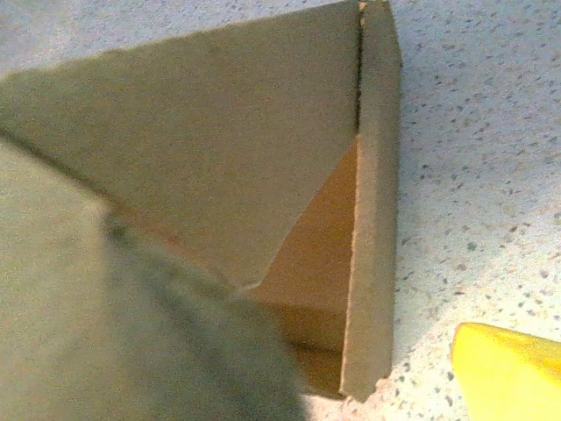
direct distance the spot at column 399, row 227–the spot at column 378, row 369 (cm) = 6.8
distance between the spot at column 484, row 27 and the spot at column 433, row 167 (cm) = 7.4
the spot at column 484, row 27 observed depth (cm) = 16.8
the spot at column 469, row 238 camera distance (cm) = 15.5
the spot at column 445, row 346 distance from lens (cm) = 15.2
